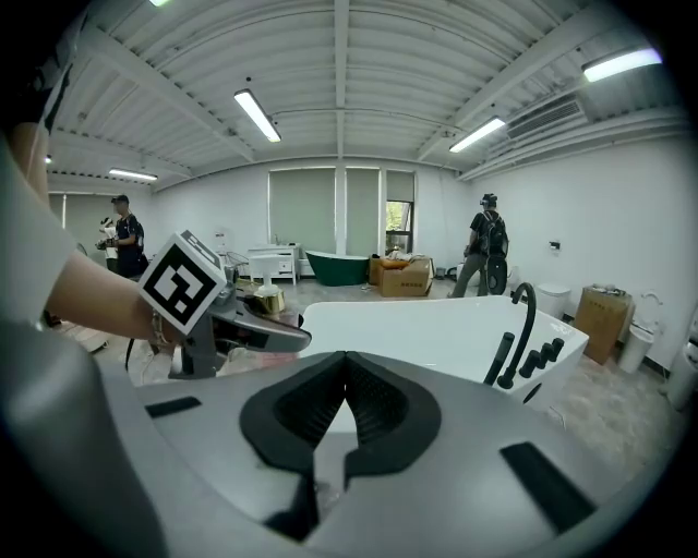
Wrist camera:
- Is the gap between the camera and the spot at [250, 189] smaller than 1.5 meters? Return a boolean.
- False
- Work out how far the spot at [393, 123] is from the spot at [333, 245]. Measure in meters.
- 2.63 meters.
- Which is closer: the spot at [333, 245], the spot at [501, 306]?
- The spot at [501, 306].
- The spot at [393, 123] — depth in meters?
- 2.06 meters.
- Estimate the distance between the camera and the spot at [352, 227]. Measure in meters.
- 3.59 meters.
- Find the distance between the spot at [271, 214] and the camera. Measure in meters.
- 3.37 meters.
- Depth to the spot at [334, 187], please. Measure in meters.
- 3.33 meters.
